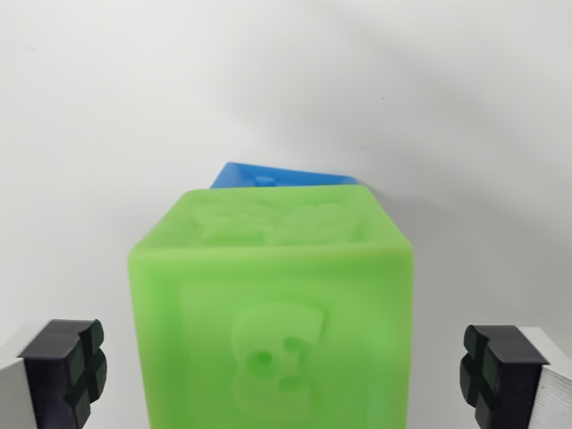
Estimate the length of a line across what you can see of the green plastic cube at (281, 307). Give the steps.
Physical size ≈ 5.5 cm
Endpoints: (134, 307), (411, 307)
Size in pixels = 411 - 134 = 277 px
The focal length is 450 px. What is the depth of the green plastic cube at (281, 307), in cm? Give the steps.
Distance from the camera = focal length × physical size / size in pixels = 450 × 5.5 / 277 = 8.9 cm
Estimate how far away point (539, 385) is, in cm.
9.0
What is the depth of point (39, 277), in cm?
19.7
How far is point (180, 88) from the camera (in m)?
0.17
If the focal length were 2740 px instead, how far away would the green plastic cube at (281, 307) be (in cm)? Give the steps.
Distance from the camera = focal length × physical size / size in pixels = 2740 × 5.5 / 277 = 54.4 cm
